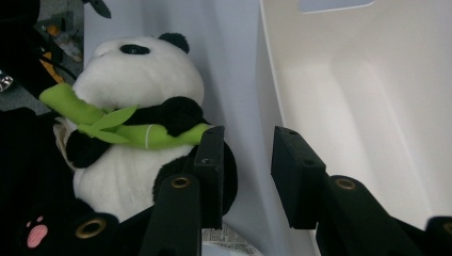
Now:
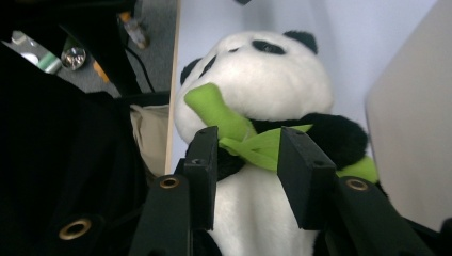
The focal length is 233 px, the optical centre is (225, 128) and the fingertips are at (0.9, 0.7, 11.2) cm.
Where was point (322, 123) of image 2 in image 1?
[165, 104]
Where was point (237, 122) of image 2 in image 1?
[90, 111]
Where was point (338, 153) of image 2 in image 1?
[171, 123]
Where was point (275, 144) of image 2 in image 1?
[118, 123]
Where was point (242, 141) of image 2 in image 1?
[92, 124]
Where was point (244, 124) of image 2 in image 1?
[98, 112]
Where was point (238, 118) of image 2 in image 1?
[91, 108]
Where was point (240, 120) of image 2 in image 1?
[94, 109]
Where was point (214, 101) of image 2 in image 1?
[65, 97]
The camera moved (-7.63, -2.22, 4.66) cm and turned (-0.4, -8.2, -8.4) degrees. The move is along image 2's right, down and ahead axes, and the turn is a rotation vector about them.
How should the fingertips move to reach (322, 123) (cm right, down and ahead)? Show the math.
Same point in image 1: (165, 104)
Lens distortion: small
Without the rotation = (165, 104) rotated by (0.4, 8.2, 8.4) degrees = (203, 97)
Shift in x = 203 − 322 = -119 px
Pixels from centre = 203 − 225 = -22 px
Depth = (focal length × move right − pixels from centre × move ahead) ÷ shift = (233 × (-7.63) − (-22) × 4.66) ÷ (-119) = (-1777.79 − (-102.52)) ÷ (-119) = -1675.27 ÷ (-119) = 14.1 cm
Right of the camera = (x − centre x) × depth ÷ focal length = (322 − 225) × 14.1 ÷ 233 = 5.9 cm
Down from the camera = (y − centre y) × depth ÷ focal length = (123 − 128) × 14.1 ÷ 233 = -0.3 cm
Offset = (right, down, depth) − fingertips = (5.9, -0.3, 14.1) − (0.9, 0.7, 11.2) = (5.0, -1.0, 2.9) cm
Would the fingertips close on that exact spot? no
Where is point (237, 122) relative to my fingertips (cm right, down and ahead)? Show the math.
Same point in image 1: (90, 111)
Lens distortion: small
Without the rotation = (90, 111) rotated by (0.4, 8.2, 8.4) degrees = (135, 95)
Shift in x = 135 − 237 = -102 px
Pixels from centre = 135 − 225 = -90 px
Depth = (focal length × move right − pixels from centre × move ahead) ÷ shift = (233 × (-7.63) − (-90) × 4.66) ÷ (-102) = (-1777.79 − (-419.4)) ÷ (-102) = -1358.39 ÷ (-102) = 13.3 cm
Right of the camera = (x − centre x) × depth ÷ focal length = (237 − 225) × 13.3 ÷ 233 = 0.7 cm
Down from the camera = (y − centre y) × depth ÷ focal length = (122 − 128) × 13.3 ÷ 233 = -0.3 cm
Offset = (right, down, depth) − fingertips = (0.7, -0.3, 13.3) − (0.9, 0.7, 11.2) = (-0.2, -1.0, 2.1) cm
Would the fingertips close on that exact spot? no
